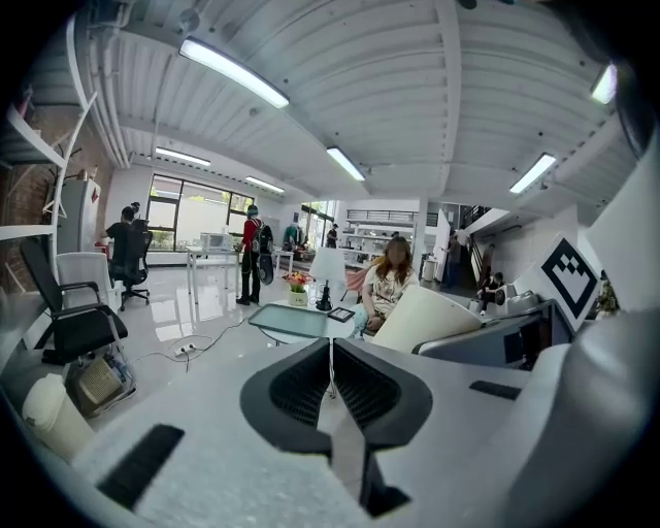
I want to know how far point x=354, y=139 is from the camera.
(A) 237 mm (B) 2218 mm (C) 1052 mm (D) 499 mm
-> (B)
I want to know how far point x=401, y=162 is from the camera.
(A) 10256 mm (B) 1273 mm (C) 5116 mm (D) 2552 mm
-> (D)
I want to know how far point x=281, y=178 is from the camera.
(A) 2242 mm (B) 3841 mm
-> (B)
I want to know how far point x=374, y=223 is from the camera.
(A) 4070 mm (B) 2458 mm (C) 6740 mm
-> (A)
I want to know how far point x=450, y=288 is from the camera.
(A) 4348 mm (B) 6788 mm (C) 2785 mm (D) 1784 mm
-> (A)
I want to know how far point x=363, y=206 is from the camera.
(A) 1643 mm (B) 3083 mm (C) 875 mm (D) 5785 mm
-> (D)
